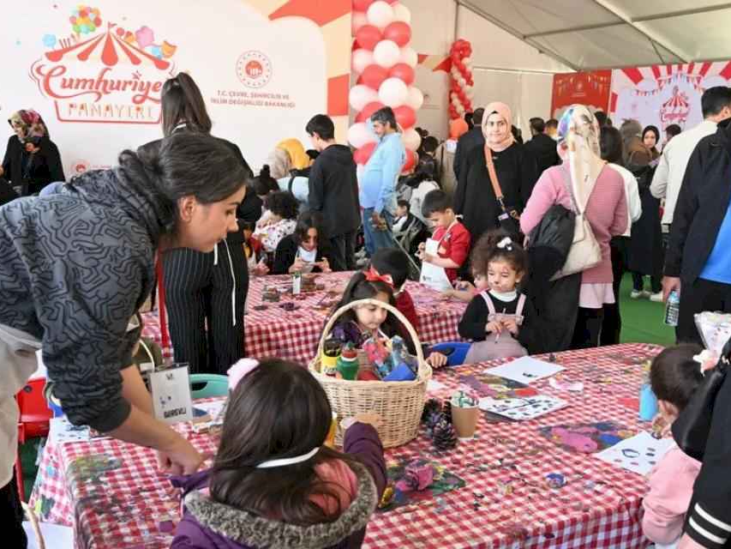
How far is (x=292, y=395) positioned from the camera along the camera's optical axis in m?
1.20

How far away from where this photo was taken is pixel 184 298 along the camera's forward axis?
3047 millimetres

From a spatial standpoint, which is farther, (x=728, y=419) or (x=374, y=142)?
(x=374, y=142)

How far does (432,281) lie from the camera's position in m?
4.10

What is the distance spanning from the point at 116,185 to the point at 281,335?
199 centimetres

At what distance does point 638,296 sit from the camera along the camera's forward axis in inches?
274

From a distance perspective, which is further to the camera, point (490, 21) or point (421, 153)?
point (490, 21)

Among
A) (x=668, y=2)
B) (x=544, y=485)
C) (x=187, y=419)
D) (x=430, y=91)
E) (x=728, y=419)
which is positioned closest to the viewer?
(x=728, y=419)

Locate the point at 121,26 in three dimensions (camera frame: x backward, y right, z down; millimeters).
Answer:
(-7657, -2450, -2505)

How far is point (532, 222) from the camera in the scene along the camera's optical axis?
347 cm

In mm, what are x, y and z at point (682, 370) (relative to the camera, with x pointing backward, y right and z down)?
(-1745, 781, 236)

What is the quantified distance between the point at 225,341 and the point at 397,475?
1.57 metres

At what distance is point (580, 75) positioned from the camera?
1203 cm

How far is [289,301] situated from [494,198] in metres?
1.64

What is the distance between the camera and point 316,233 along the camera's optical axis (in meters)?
4.61

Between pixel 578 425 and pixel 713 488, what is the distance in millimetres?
1002

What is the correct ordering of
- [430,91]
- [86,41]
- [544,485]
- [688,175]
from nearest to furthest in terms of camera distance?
[544,485], [688,175], [86,41], [430,91]

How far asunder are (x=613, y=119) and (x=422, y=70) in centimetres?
324

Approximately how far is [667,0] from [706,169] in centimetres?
725

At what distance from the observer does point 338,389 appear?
5.83 feet

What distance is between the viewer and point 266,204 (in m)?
5.06

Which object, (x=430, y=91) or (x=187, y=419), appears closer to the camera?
(x=187, y=419)

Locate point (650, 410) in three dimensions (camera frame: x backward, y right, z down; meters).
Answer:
(-2.04, 0.82, 0.39)
